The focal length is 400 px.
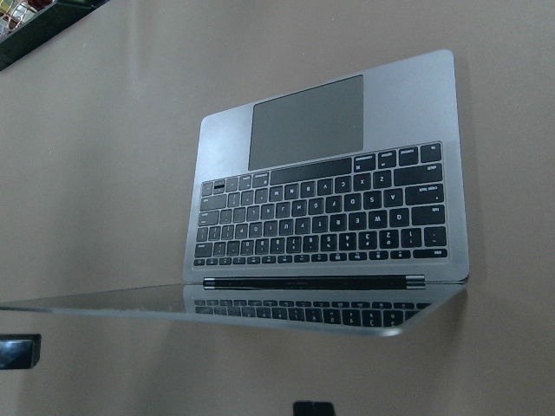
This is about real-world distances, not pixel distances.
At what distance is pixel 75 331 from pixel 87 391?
0.086m

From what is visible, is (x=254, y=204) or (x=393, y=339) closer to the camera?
(x=393, y=339)

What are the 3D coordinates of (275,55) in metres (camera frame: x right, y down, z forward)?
(-0.004, -0.187, 0.494)

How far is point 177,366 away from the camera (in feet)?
1.464

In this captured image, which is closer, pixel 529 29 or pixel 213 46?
pixel 529 29

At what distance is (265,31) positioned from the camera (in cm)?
51.3

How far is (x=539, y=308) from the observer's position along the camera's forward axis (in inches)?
11.29

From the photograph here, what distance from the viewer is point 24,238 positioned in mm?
694

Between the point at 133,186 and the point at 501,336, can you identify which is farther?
the point at 133,186

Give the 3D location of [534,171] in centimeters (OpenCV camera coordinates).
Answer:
(19.9, -2.8, 31.1)

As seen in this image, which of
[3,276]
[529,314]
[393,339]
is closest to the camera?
[529,314]

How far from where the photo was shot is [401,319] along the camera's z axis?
0.150 metres

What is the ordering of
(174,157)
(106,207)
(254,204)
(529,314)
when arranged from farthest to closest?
(106,207)
(174,157)
(254,204)
(529,314)

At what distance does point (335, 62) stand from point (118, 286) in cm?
39.2

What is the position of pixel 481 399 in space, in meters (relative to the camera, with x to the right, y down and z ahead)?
(0.148, 0.140, 0.291)

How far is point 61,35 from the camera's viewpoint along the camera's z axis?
0.832 meters

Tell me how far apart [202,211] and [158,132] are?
16.9 cm

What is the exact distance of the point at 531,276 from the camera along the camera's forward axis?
29.5 centimetres

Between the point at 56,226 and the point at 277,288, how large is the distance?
44.4cm

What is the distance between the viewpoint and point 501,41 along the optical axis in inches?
13.83

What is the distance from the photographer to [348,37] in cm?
44.2

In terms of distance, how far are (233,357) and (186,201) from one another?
0.201 metres

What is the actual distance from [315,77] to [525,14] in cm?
20.4
